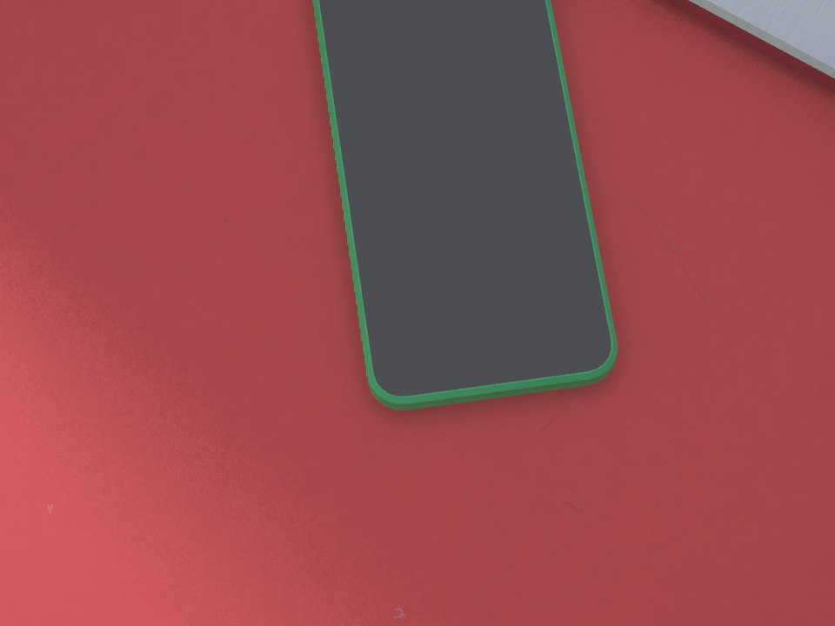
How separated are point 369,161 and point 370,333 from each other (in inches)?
2.33

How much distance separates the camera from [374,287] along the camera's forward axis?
698 mm

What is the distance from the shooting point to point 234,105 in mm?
733

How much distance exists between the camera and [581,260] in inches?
27.60

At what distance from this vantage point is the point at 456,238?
70.4cm

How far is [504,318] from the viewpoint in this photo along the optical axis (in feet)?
2.274

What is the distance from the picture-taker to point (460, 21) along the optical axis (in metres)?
0.736

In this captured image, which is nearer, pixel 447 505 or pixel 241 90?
pixel 447 505

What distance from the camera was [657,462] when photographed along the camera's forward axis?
683mm

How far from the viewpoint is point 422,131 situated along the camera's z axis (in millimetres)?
720

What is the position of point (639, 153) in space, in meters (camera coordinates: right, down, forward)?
(0.071, -0.051, 0.725)

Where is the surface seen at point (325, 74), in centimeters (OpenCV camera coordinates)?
(-3.0, -7.7, 72.9)

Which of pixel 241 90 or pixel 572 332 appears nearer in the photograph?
pixel 572 332

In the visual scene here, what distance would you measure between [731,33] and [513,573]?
195 millimetres

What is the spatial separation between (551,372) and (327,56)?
0.428 ft

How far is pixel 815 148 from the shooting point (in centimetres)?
72.5

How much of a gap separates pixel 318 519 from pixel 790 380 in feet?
0.493

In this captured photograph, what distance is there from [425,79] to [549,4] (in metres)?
0.049

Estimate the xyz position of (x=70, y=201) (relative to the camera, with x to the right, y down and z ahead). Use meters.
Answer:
(-0.110, -0.036, 0.720)

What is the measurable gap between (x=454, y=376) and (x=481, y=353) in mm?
11
